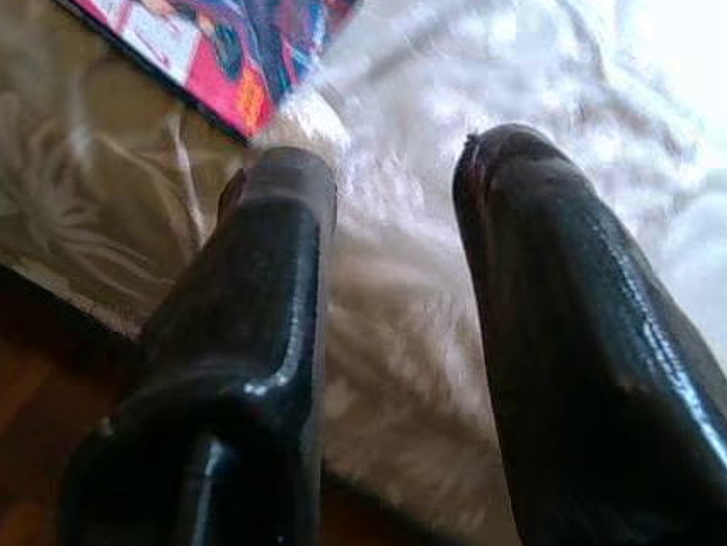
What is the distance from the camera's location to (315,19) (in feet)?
1.44

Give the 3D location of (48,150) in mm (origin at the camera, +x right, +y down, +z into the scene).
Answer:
(-181, -71, 390)

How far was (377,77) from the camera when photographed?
0.47 meters

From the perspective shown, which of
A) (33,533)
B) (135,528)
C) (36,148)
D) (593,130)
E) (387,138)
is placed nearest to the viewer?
(135,528)

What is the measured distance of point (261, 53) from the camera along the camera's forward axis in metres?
0.41

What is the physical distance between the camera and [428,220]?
0.46m

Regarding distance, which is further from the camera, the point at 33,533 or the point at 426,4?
the point at 33,533

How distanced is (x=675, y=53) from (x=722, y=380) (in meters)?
0.69

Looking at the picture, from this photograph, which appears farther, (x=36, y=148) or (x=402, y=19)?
(x=402, y=19)

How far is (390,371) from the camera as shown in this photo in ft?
1.51

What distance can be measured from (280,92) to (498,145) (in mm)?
344

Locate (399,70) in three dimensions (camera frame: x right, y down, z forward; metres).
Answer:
(0.025, -0.145, 0.483)

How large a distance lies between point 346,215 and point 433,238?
6.5 cm

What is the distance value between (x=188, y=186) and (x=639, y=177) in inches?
15.32

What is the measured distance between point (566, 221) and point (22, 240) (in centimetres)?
49.0

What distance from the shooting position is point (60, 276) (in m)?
0.51

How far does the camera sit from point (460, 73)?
513mm

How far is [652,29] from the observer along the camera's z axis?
2.169 feet

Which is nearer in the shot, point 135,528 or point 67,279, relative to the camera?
point 135,528

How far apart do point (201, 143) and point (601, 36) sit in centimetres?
40.9

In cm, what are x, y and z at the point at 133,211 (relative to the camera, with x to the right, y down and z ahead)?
(-13.8, -3.7, 40.8)

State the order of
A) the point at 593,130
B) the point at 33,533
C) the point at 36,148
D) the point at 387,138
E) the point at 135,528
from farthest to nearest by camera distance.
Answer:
1. the point at 33,533
2. the point at 593,130
3. the point at 387,138
4. the point at 36,148
5. the point at 135,528

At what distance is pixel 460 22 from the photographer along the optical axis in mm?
527
